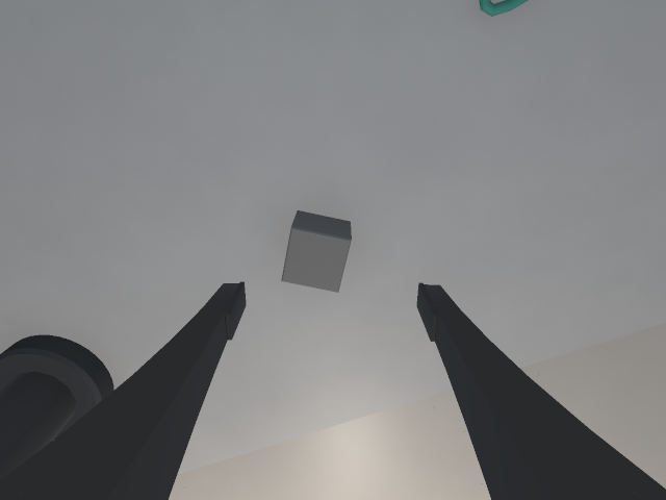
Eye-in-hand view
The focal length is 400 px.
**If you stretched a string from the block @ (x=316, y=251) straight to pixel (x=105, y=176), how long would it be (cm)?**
15.0 centimetres

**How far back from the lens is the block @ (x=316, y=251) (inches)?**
9.4 inches

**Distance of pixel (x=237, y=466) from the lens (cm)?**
36.0 centimetres

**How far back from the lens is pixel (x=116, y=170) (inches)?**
10.3 inches

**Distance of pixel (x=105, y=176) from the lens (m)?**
0.262 metres

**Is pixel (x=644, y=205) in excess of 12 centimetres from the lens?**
yes

